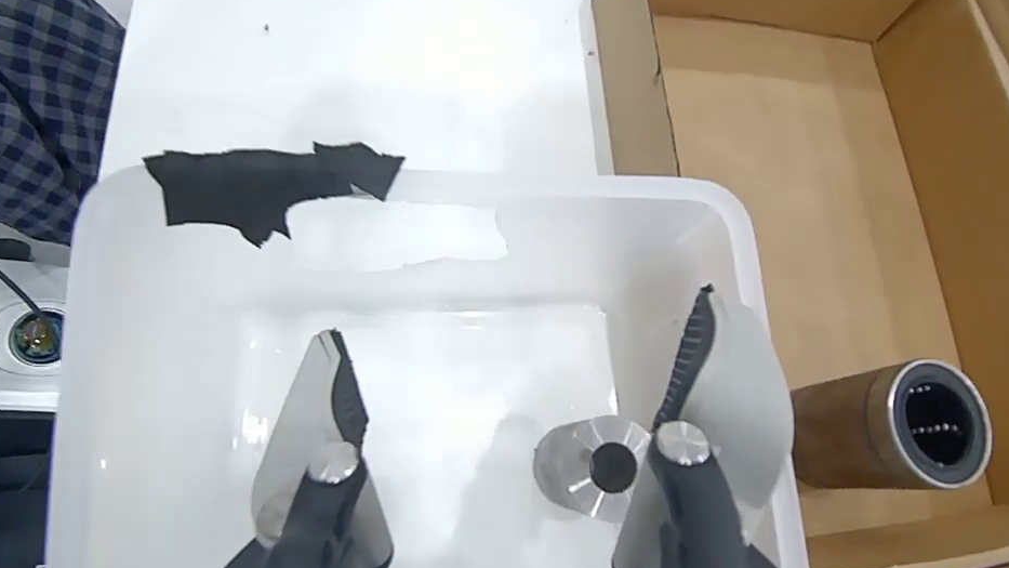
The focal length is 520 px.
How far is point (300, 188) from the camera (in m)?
0.147
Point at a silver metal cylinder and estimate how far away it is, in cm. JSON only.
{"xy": [899, 425], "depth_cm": 19.1}
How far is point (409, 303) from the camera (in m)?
0.237
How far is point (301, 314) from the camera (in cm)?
22.8
